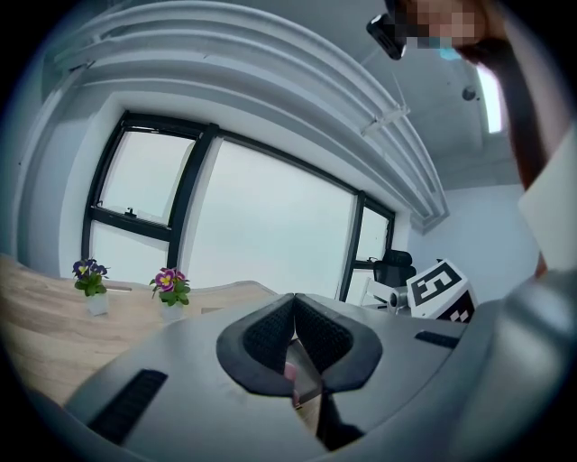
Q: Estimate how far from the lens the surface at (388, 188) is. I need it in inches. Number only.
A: 53.1
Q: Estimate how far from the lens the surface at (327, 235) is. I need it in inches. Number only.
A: 54.6
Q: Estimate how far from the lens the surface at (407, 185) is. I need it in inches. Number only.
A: 54.9
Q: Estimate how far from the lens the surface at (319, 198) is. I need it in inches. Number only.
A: 52.3
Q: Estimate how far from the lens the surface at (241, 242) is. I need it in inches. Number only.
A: 41.0
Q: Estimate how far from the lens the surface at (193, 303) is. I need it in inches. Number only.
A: 15.6
